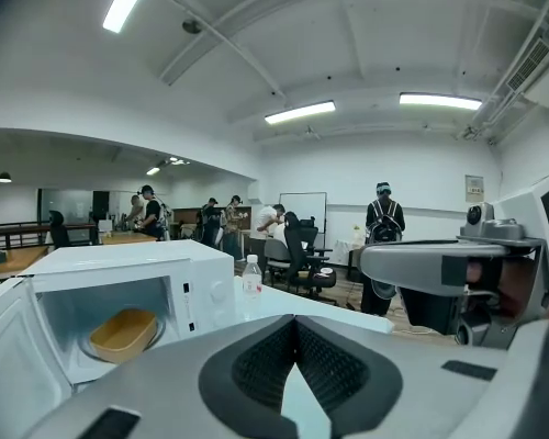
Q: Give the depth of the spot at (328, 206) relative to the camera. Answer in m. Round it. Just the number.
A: 3.52
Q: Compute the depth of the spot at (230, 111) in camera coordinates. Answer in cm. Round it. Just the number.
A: 334
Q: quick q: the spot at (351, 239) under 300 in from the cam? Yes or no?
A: yes
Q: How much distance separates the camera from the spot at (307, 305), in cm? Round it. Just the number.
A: 60
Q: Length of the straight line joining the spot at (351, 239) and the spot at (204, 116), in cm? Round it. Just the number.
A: 384
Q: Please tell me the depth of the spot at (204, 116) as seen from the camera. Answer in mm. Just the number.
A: 2955
